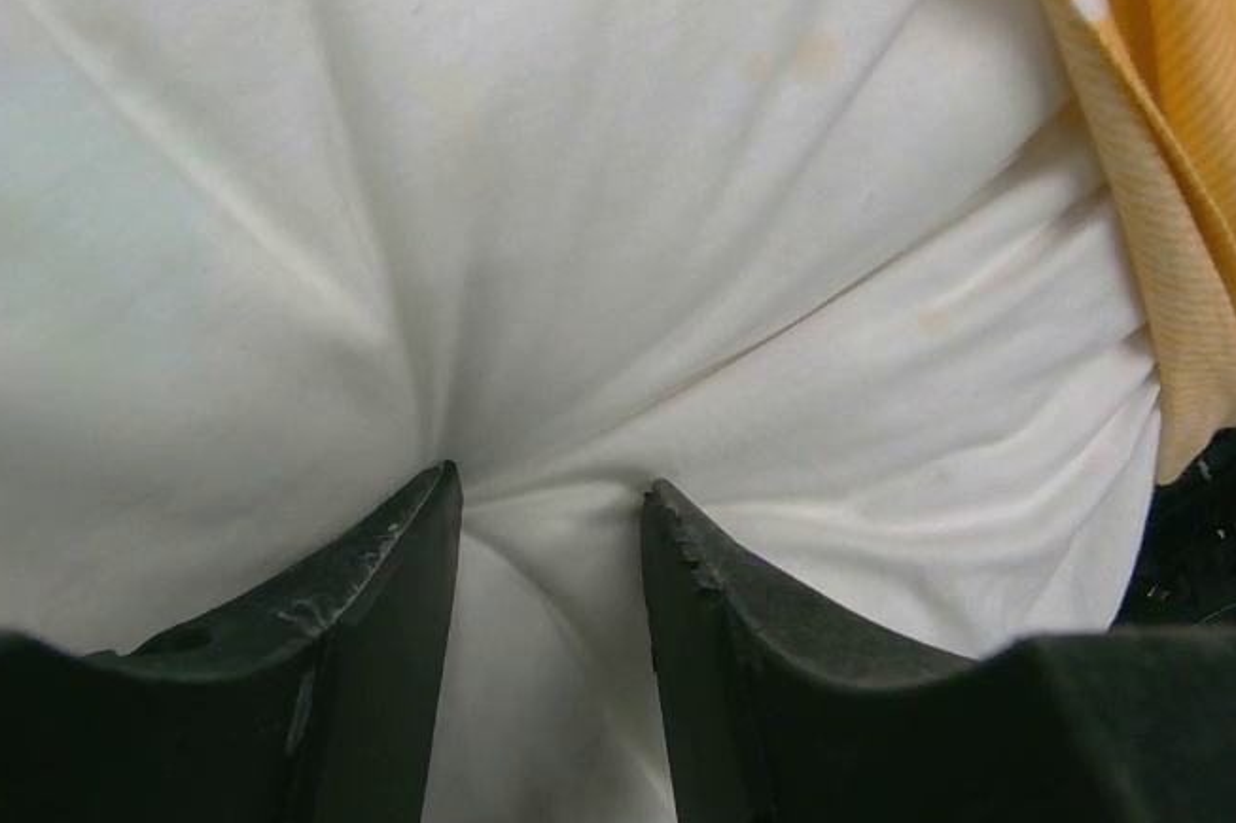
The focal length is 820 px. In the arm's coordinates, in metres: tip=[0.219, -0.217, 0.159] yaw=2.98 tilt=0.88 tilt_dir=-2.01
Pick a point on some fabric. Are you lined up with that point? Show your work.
Fabric: pixel (271, 214)
Where the gripper would land, going straight down: (542, 489)
Error right in the picture ≈ -0.047 m
Error up in the picture ≈ 0.043 m
Picture right, in the arm's axes = (cos(yaw), sin(yaw)) = (cos(2.98), sin(2.98)) = (-0.987, 0.161)
Picture up, in the arm's axes = (-sin(yaw), cos(yaw)) = (-0.161, -0.987)
Move = error right · picture right + error up · picture up = -0.047 · (-0.987, 0.161) + 0.043 · (-0.161, -0.987) = (0.039, -0.050) m
New position = tip + move = (0.219, -0.217) + (0.039, -0.050) = (0.258, -0.267) m
Length of the move = √(0.039² + (-0.050)²) = 0.063 m
Lined up (within 0.02 m)? 0.063 ≥ 0.02, so no
